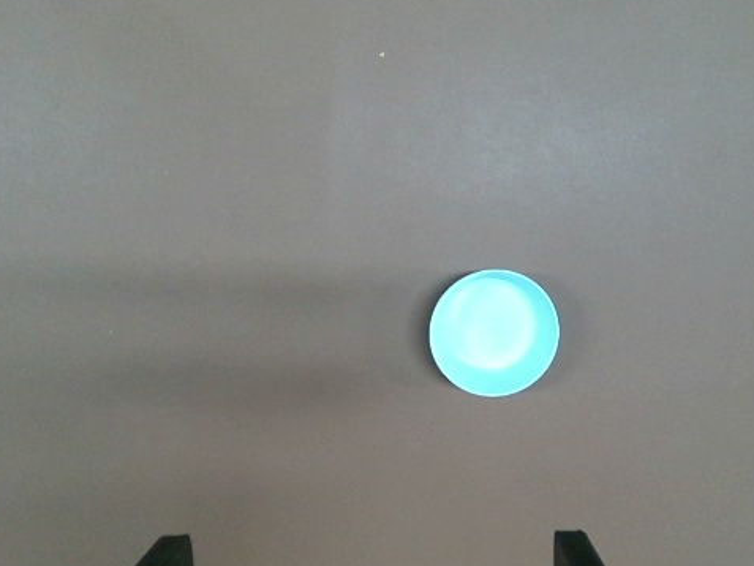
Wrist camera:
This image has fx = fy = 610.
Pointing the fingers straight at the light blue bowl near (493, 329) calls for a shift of 9 centimetres to the right and 0 centimetres up.
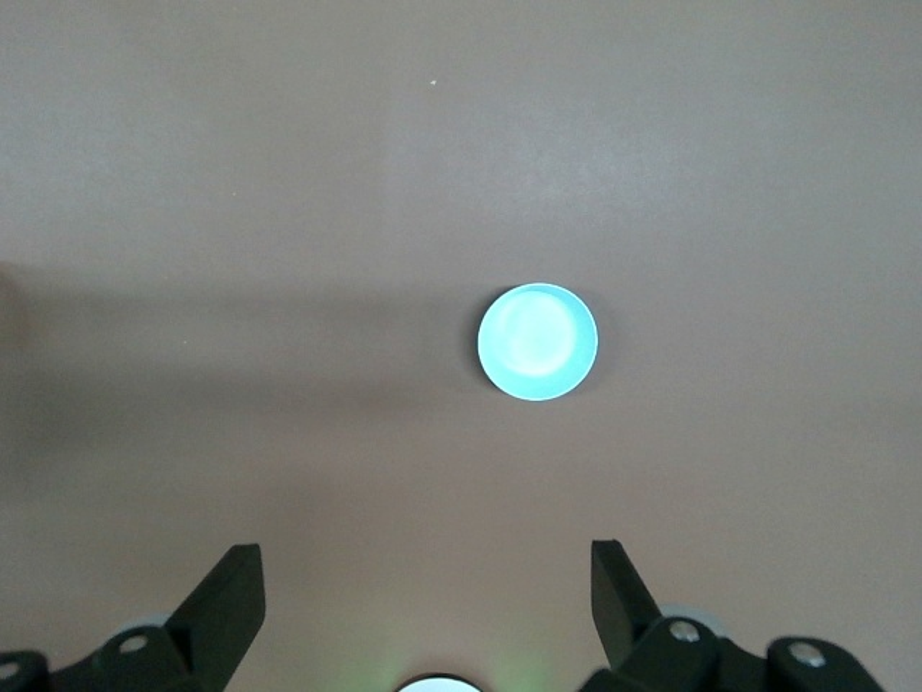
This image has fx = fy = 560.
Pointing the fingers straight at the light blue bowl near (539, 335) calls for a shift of 9 centimetres to the right and 2 centimetres up.
